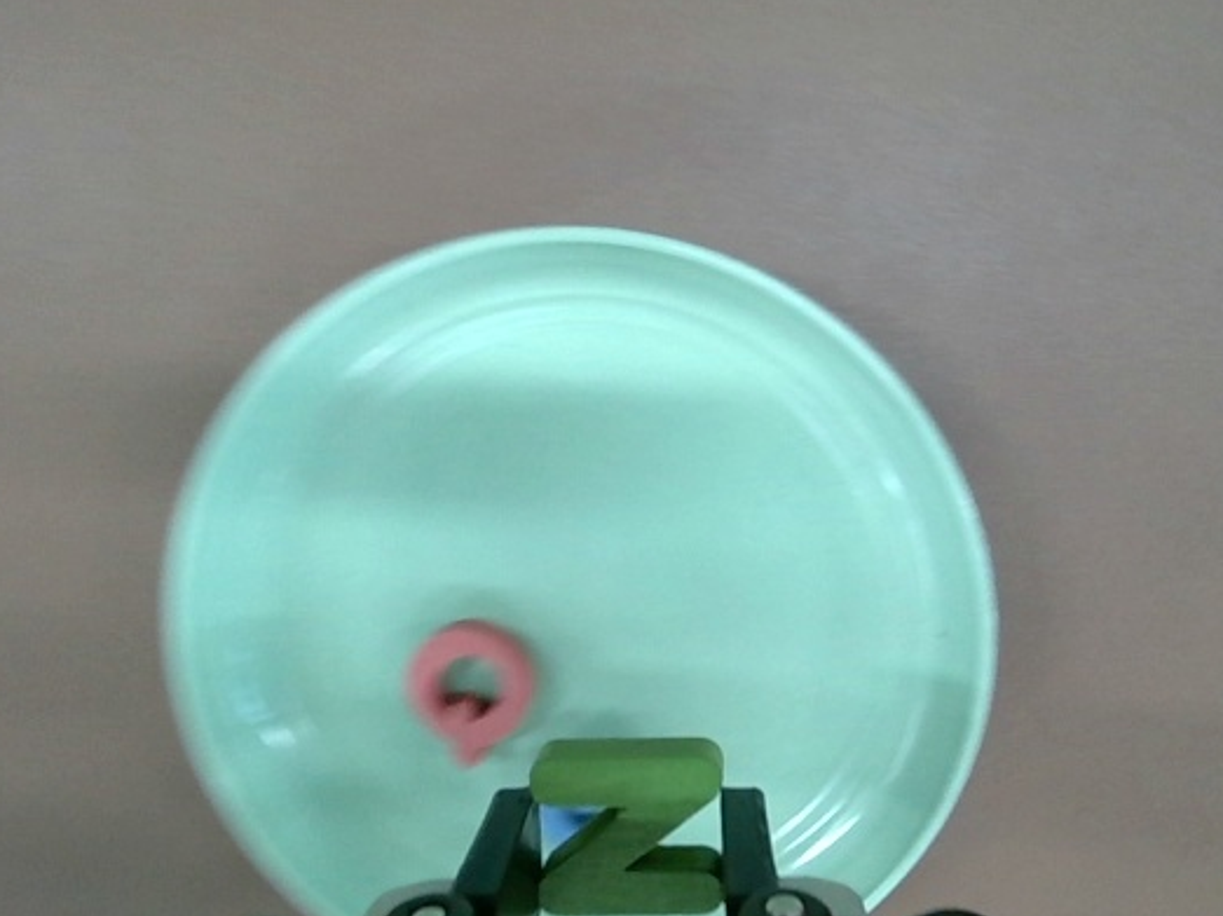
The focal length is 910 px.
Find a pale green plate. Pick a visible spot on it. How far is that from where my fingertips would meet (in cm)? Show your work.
Where the fingertips would meet: pixel (627, 837), depth ≈ 16.4 cm
Pale green plate: pixel (600, 443), depth ≈ 22.8 cm
Ahead = object depth - fingertip depth = 22.8 - 16.4 = 6.4 cm
Right of the fingertips ≈ -1.1 cm
Down from the fingertips ≈ -7.6 cm
Distance = √(ahead² + right² + down²) = √(6.4² + (-1.1)² + (-7.6)²) = 10.0 cm
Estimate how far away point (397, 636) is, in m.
0.239
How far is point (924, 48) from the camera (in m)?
0.211
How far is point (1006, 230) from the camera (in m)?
0.218
